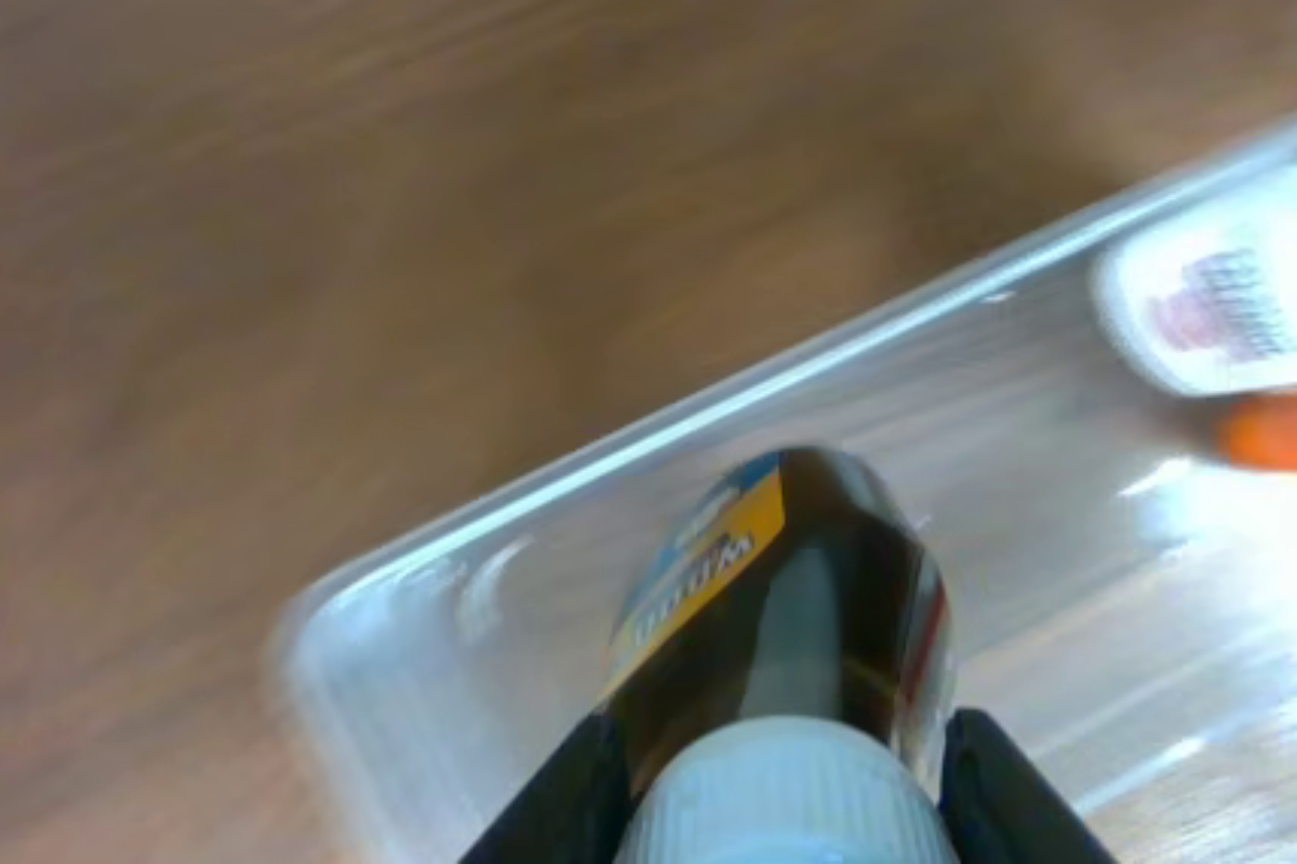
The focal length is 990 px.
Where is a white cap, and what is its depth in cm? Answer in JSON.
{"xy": [783, 859], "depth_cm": 7.1}
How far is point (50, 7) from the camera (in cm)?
30.8
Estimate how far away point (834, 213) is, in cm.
33.9
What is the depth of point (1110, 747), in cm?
34.9
